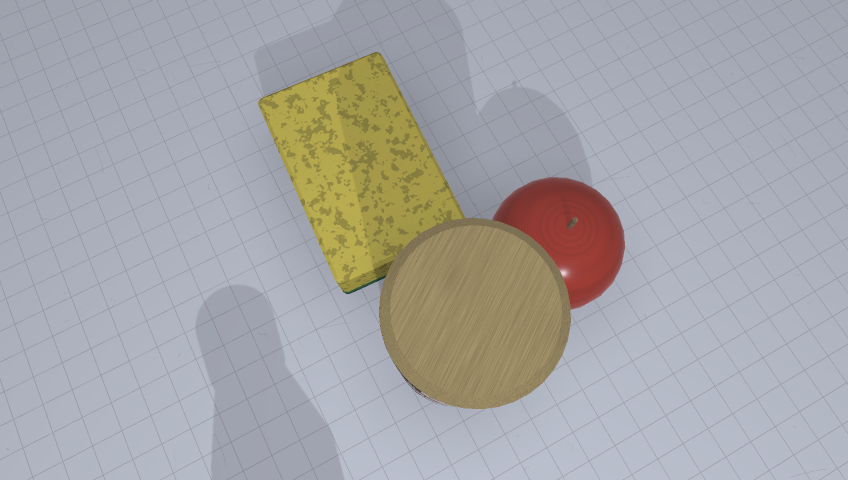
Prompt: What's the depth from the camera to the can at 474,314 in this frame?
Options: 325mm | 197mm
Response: 197mm

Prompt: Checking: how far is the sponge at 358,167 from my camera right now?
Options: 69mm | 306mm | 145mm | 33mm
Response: 306mm

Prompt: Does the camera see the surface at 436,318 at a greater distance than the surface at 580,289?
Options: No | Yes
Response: No

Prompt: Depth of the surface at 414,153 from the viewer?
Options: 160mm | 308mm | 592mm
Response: 308mm

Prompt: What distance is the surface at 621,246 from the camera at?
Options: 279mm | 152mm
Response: 279mm

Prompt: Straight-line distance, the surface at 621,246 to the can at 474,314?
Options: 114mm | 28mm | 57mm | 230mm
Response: 114mm

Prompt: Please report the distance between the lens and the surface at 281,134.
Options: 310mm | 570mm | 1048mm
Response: 310mm

